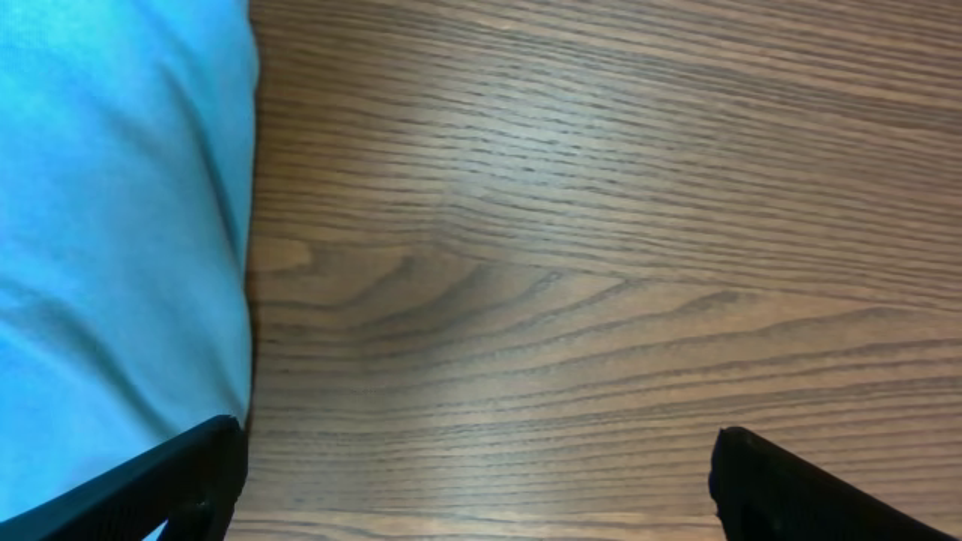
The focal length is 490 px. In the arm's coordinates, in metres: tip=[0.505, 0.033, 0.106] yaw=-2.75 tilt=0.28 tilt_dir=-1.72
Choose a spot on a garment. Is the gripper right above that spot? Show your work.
Garment: pixel (128, 72)
Where the gripper would land: (441, 295)
Error right in the picture ≈ -0.100 m
Error up in the picture ≈ 0.082 m
Picture right, in the arm's axes = (cos(yaw), sin(yaw)) = (cos(-2.75), sin(-2.75)) = (-0.924, -0.382)
Picture up, in the arm's axes = (-sin(yaw), cos(yaw)) = (0.382, -0.924)
Move = error right * picture right + error up * picture up = -0.100 * (-0.924, -0.382) + 0.082 * (0.382, -0.924) = (0.124, -0.038) m
Goal = tip + move = (0.505, 0.033) + (0.124, -0.038) = (0.629, -0.005) m
Distance to move = sqrt(0.124^2 + (-0.038)^2) = 0.130 m
Lined up (within 0.02 m)? 0.130 >= 0.02, so no
